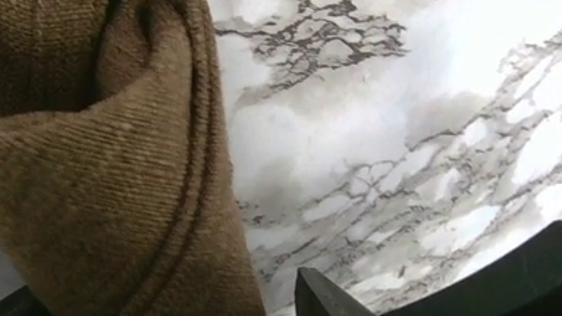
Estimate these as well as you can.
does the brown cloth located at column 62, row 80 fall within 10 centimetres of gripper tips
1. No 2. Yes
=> 2. Yes
